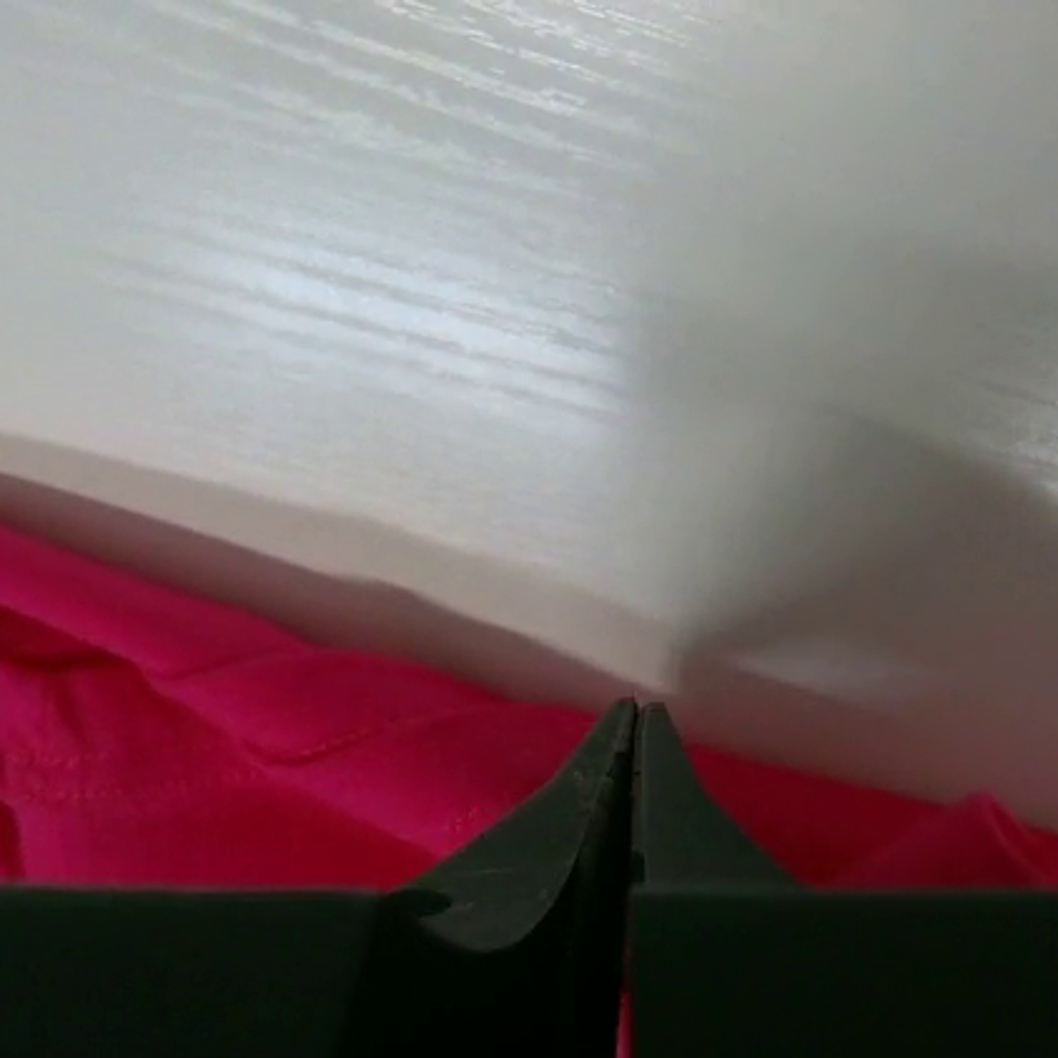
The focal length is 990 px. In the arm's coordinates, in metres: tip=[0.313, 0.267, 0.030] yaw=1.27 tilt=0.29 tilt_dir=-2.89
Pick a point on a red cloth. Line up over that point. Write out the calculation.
Red cloth: pixel (66, 720)
Where the gripper would land: (651, 674)
Gap right in the image ≈ -0.091 m
Gap up in the image ≈ -0.005 m
Image right, in the arm's axes = (cos(yaw), sin(yaw)) = (cos(1.27), sin(1.27)) = (0.296, 0.955)
Image up, in the arm's axes = (-sin(yaw), cos(yaw)) = (-0.955, 0.296)
Move = gap right × image right + gap up × image up = -0.091 × (0.296, 0.955) + (-0.005) × (-0.955, 0.296) = (-0.022, -0.088) m
New position = tip + move = (0.313, 0.267) + (-0.022, -0.088) = (0.291, 0.179) m
Length of the move = √((-0.022)² + (-0.088)²) = 0.091 m
Lined up before moving (within 0.02 m)? 0.091 ≥ 0.02, so no
